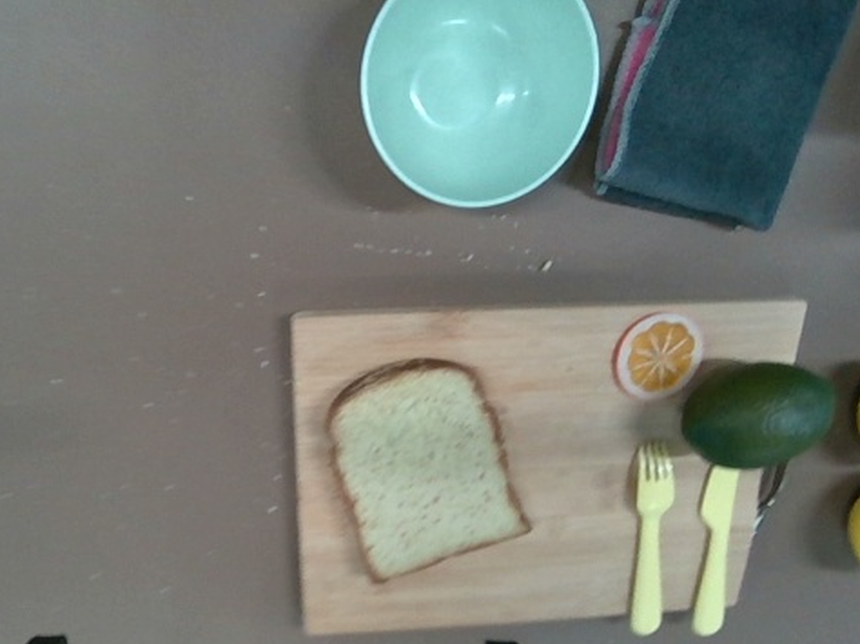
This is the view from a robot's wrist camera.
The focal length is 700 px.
I'm about to grab the bread slice @ [420, 454]. How wide is it? Reply in plain English.

Side to side, the width of the bread slice @ [420, 454] is about 10.6 centimeters.

Camera-to-bread slice @ [420, 454] range? Reply in plain English.

Seen from the camera, the bread slice @ [420, 454] lies at a depth of 44.4 centimeters.

